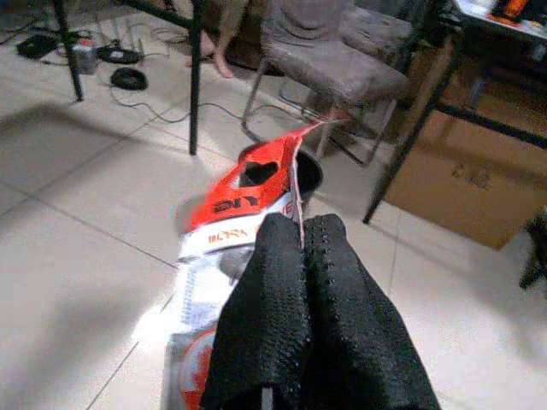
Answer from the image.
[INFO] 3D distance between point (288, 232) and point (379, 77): 1.178 metres
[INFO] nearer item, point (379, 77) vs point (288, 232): Point (288, 232)
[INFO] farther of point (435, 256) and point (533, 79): Point (435, 256)
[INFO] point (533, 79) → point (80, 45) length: 1.670 metres
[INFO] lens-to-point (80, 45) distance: 1.511 metres
